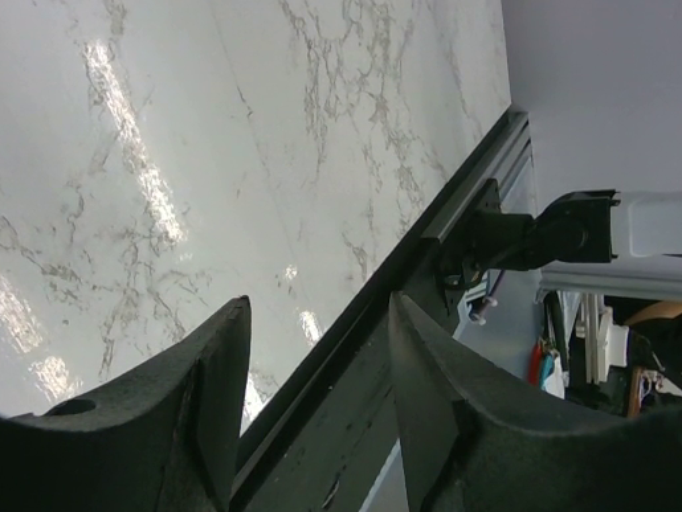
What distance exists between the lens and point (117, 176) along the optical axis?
222mm

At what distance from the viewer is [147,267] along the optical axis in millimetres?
239

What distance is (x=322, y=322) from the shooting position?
363mm

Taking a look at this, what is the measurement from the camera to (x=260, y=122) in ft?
0.97

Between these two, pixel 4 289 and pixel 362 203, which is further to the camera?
pixel 362 203

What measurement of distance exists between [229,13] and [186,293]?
149mm

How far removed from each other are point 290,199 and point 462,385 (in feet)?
0.83

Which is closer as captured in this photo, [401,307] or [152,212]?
[401,307]

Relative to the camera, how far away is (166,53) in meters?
0.24

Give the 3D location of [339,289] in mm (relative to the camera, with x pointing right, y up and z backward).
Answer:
(-1, -24, -379)

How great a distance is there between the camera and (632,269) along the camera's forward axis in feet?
2.71

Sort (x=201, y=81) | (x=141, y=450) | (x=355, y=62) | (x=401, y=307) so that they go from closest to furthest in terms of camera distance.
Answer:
(x=141, y=450) < (x=401, y=307) < (x=201, y=81) < (x=355, y=62)

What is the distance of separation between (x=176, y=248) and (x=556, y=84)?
2.209 feet

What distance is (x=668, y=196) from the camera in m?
0.47

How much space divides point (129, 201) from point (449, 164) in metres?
0.39

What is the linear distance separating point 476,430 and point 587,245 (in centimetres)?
48.2

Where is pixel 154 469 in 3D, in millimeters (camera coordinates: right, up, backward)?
(-23, -27, -64)

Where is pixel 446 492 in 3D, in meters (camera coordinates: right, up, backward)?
(0.016, -0.035, -0.079)

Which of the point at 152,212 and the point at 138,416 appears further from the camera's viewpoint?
the point at 152,212

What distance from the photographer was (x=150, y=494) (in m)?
0.06

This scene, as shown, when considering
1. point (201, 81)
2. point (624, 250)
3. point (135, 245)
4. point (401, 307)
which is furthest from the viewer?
point (624, 250)

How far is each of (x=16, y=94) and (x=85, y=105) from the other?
0.089 ft

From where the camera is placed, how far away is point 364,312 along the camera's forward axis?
1.384ft
